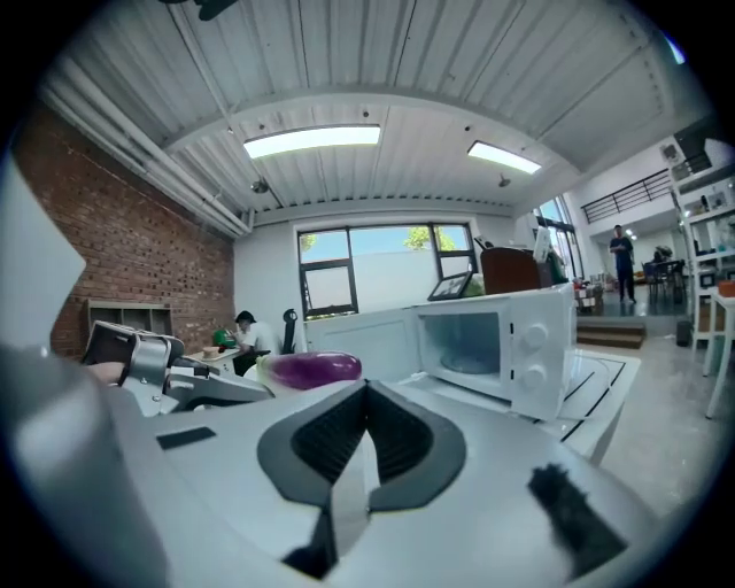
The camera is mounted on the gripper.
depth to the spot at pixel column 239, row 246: 263.6 centimeters
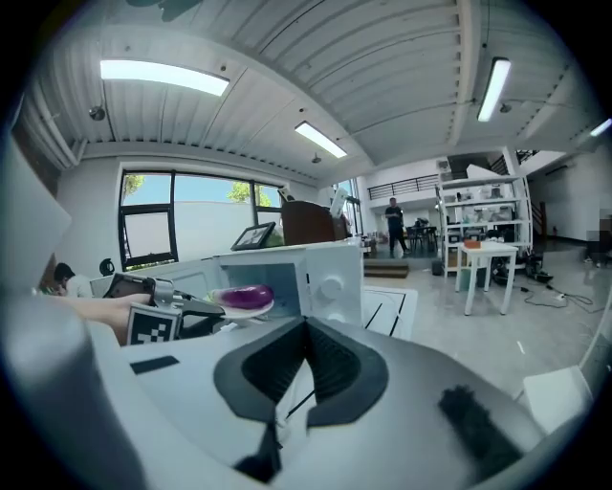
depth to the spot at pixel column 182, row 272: 30.6 centimeters
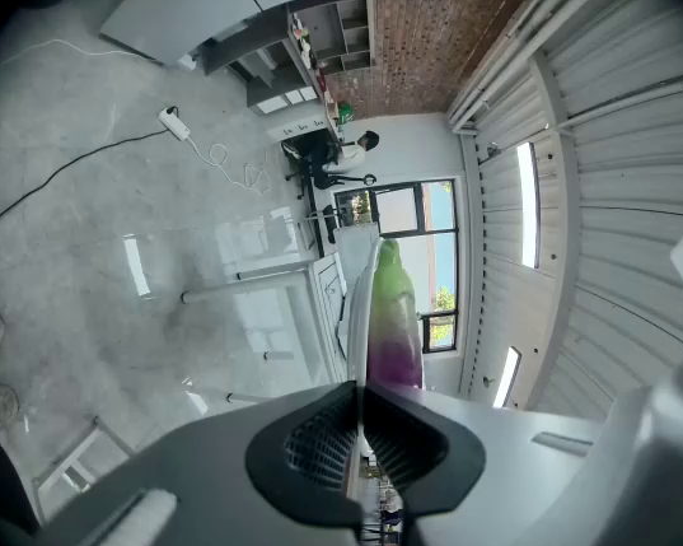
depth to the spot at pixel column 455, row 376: 354.2 centimeters
